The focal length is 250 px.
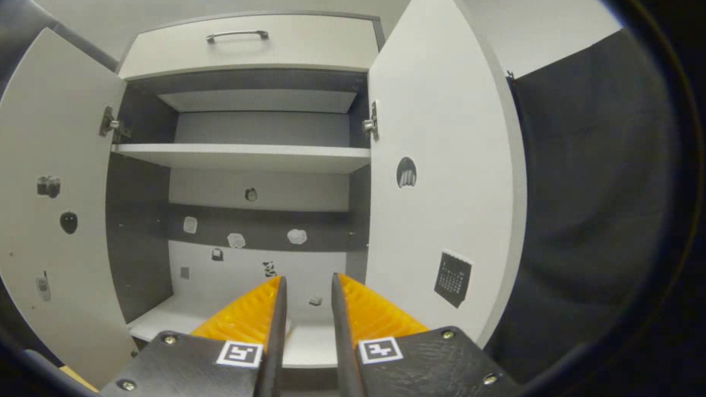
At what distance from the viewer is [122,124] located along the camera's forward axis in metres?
0.292

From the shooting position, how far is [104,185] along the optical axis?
0.868 feet

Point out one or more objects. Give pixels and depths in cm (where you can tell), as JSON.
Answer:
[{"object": "white shelf", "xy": [242, 157]}, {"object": "metal handle", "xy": [238, 34], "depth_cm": 30.3}]

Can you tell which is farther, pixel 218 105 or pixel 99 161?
pixel 218 105

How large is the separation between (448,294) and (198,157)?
444 mm

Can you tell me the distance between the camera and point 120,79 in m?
0.243

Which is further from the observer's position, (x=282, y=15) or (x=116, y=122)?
(x=282, y=15)

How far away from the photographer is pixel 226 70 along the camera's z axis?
1.051ft

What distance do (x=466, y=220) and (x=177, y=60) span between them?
0.502 meters

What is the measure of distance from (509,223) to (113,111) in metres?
0.563

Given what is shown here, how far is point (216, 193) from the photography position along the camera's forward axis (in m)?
0.574

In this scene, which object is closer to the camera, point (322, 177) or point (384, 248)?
point (384, 248)

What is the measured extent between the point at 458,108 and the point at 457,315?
171 millimetres

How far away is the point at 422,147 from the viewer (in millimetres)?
221

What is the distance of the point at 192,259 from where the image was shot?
55.4 cm

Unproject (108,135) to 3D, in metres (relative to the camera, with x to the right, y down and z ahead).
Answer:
(-0.425, -0.115, 0.255)

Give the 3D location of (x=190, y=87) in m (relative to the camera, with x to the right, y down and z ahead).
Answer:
(-0.311, -0.246, 0.357)

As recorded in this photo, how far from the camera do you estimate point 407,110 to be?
0.245 m
